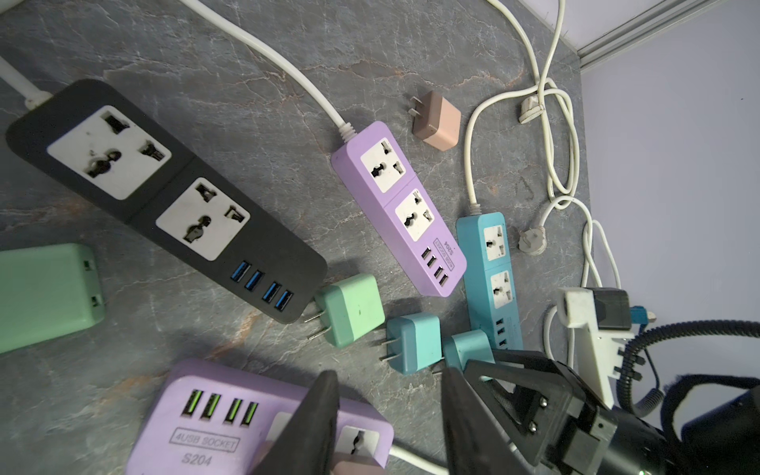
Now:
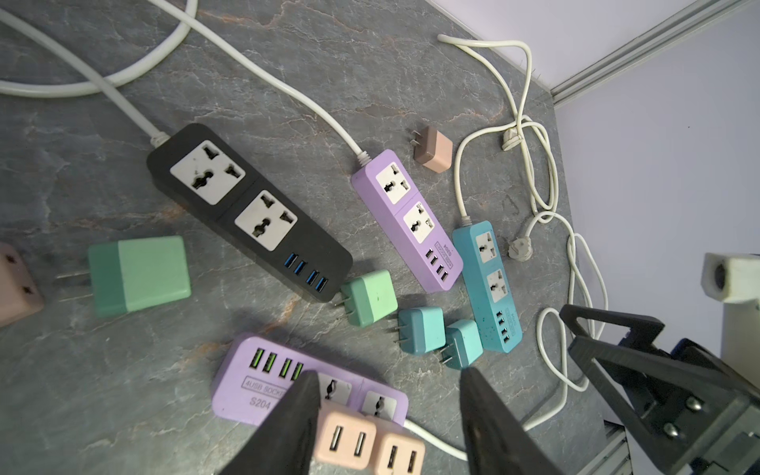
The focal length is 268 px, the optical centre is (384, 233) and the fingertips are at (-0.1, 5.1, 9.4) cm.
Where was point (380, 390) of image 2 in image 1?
[359, 424]
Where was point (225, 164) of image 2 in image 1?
[139, 141]
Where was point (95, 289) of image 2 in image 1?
out of view
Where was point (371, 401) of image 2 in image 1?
[347, 438]
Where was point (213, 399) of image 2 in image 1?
[129, 463]
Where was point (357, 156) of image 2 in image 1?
[338, 128]
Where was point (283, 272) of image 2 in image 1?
[230, 288]
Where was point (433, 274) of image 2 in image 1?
[430, 277]
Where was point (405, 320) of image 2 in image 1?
[395, 332]
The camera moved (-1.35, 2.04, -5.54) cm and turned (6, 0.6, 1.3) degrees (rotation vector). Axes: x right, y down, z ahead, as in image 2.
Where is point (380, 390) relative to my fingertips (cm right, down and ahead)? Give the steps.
Match in image 1: (359, 424)
Lens distortion: small
Without the rotation = (359, 424) rotated by (-6, -0.6, -1.3) degrees = (359, 471)
Disparity in y = 471 − 390 = 81 px
Pixels from centre = 471 − 233 = 238 px
Depth = (focal length × move down − pixels from centre × move ahead) / disparity = (268 × 2.04 − 238 × (-5.54)) / 81 = (546.72 − (-1318.52)) / 81 = 1865.24 / 81 = 23.0 cm
Right of the camera ≈ -0.4 cm
Down from the camera ≈ 12.6 cm
Offset = (right, down, depth) − fingertips = (-0.4, 12.6, 23.0) − (-0.1, 5.1, 9.4) = (-0.3, 7.5, 13.6) cm
Is that point where the fingertips would close? no
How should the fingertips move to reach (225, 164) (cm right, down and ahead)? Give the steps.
Match in image 1: (139, 141)
Lens distortion: small
Without the rotation = (139, 141) rotated by (-6, -0.6, -1.3) degrees = (139, 176)
Disparity in x = 139 − 225 = -86 px
Pixels from centre = 139 − 384 = -245 px
Depth = (focal length × move right − pixels from centre × move ahead) / disparity = (268 × (-1.35) − (-245) × (-5.54)) / (-86) = (-361.8 − 1357.3) / (-86) = -1719.1 / (-86) = 20.0 cm
Right of the camera ≈ -12.0 cm
Down from the camera ≈ -4.8 cm
Offset = (right, down, depth) − fingertips = (-12.0, -4.8, 20.0) − (-0.1, 5.1, 9.4) = (-11.9, -9.9, 10.6) cm
Is that point where the fingertips would close? no
